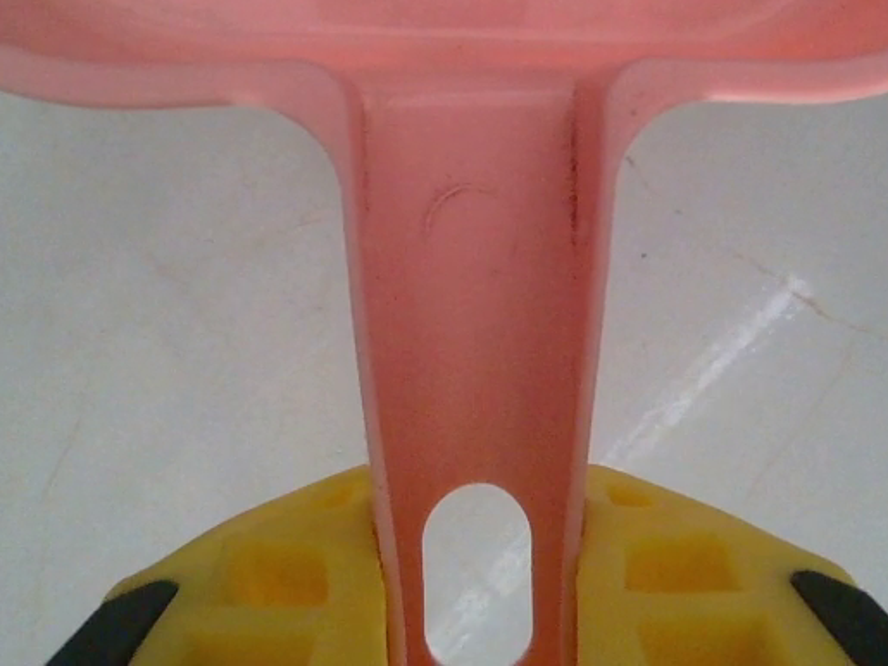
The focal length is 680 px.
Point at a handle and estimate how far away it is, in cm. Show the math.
Location: (481, 183)
Edges: (361, 370), (594, 370)
Size in pixels = 594 - 361 = 233 px
Actual size ≈ 2.4 cm
Depth = focal length * actual size / size in pixels = 680 * 2.4 / 233 = 7.0 cm
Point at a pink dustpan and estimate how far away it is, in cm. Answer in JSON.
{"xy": [497, 2], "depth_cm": 9.3}
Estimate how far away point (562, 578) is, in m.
0.07
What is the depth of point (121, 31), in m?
0.08
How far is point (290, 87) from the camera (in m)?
0.06
